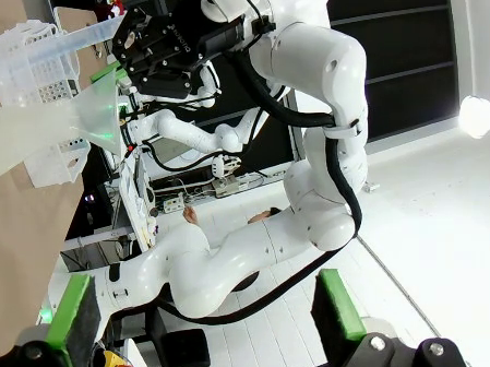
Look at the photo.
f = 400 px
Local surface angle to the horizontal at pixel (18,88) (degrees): 88
